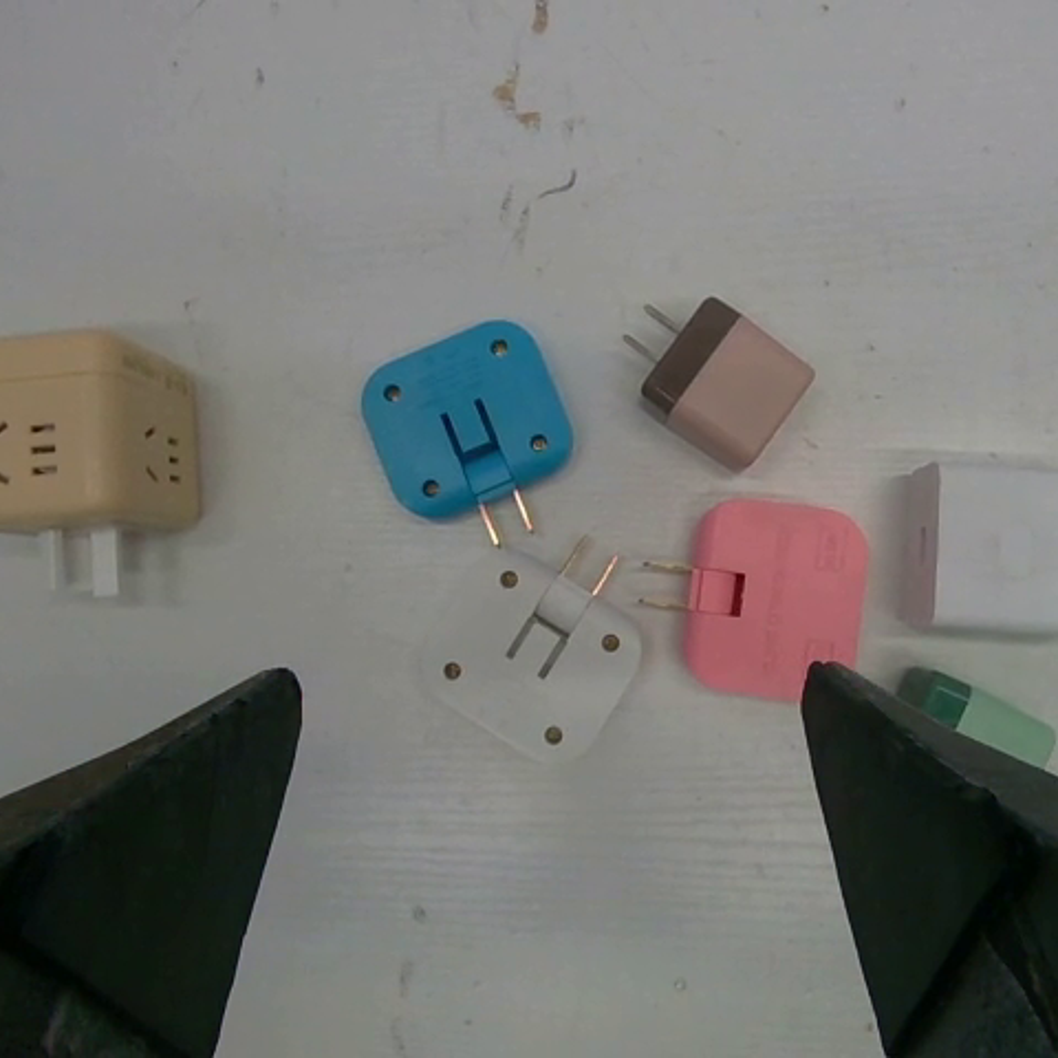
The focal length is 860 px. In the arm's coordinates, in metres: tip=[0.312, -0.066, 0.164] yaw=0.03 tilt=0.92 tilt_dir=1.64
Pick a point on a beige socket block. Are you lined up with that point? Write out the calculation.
Beige socket block: at (69, 430)
Where the gripper would land, going straight down: (593, 643)
Error right in the image ≈ -0.153 m
Error up in the image ≈ 0.064 m
Image right, in the arm's axes = (cos(yaw), sin(yaw)) = (cos(0.03), sin(0.03)) = (1.000, 0.030)
Image up, in the arm's axes = (-sin(yaw), cos(yaw)) = (-0.030, 1.000)
Move = error right * image right + error up * image up = -0.153 * (1.000, 0.030) + 0.064 * (-0.030, 1.000) = (-0.155, 0.059) m
Goal = tip + move = (0.312, -0.066) + (-0.155, 0.059) = (0.157, -0.007) m
Length of the move = sqrt((-0.155)^2 + 0.059^2) = 0.166 m
Lined up (within 0.02 m)? 0.166 >= 0.02, so no
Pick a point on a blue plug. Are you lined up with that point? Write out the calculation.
Blue plug: at (466, 417)
Where the gripper would land, going straight down: (593, 643)
Error right in the image ≈ -0.043 m
Error up in the image ≈ 0.075 m
Image right, in the arm's axes = (cos(yaw), sin(yaw)) = (cos(0.03), sin(0.03)) = (1.000, 0.030)
Image up, in the arm's axes = (-sin(yaw), cos(yaw)) = (-0.030, 1.000)
Move = error right * image right + error up * image up = -0.043 * (1.000, 0.030) + 0.075 * (-0.030, 1.000) = (-0.045, 0.074) m
Goal = tip + move = (0.312, -0.066) + (-0.045, 0.074) = (0.267, 0.008) m
Length of the move = sqrt((-0.045)^2 + 0.074^2) = 0.087 m
Lined up (within 0.02 m)? 0.087 >= 0.02, so no
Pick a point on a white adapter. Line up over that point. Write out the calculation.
White adapter: at (1010, 545)
Where the gripper would land, going straight down: (593, 643)
Error right in the image ≈ 0.131 m
Error up in the image ≈ 0.031 m
Image right, in the arm's axes = (cos(yaw), sin(yaw)) = (cos(0.03), sin(0.03)) = (1.000, 0.030)
Image up, in the arm's axes = (-sin(yaw), cos(yaw)) = (-0.030, 1.000)
Move = error right * image right + error up * image up = 0.131 * (1.000, 0.030) + 0.031 * (-0.030, 1.000) = (0.130, 0.035) m
Goal = tip + move = (0.312, -0.066) + (0.130, 0.035) = (0.442, -0.031) m
Length of the move = sqrt(0.130^2 + 0.035^2) = 0.135 m
Lined up before moving (within 0.02 m)? 0.135 >= 0.02, so no
